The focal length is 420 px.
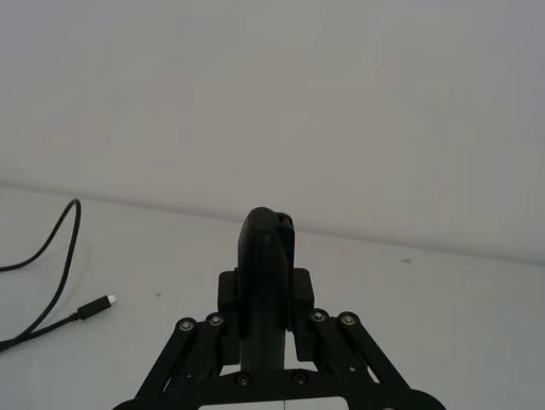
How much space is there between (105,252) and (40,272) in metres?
0.073

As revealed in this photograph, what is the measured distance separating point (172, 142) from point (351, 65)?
0.259m

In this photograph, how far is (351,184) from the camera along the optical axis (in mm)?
577

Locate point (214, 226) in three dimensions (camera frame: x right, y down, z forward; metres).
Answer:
(-0.077, 0.029, 0.552)

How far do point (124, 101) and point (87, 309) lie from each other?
29.9 centimetres

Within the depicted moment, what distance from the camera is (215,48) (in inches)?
20.02

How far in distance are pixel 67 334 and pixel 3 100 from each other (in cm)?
39.9

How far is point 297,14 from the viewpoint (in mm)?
480

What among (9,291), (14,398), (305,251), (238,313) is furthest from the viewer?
(305,251)

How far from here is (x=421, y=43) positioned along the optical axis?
0.482m

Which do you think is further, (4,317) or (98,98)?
(98,98)

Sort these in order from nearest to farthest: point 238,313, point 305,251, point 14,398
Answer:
point 238,313 < point 14,398 < point 305,251

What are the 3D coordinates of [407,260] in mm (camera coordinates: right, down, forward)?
(172, 71, 545)

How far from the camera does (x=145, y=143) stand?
58.2cm

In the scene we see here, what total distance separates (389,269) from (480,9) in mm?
310

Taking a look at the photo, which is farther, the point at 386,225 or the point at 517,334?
the point at 386,225

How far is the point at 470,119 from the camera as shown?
1.700 ft

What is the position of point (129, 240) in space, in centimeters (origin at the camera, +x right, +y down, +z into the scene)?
(-17.8, 4.4, 51.0)

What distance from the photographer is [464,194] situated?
0.565m

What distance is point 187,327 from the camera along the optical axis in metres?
0.145

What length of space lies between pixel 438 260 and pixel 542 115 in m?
0.211

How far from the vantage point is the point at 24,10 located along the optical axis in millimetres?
510
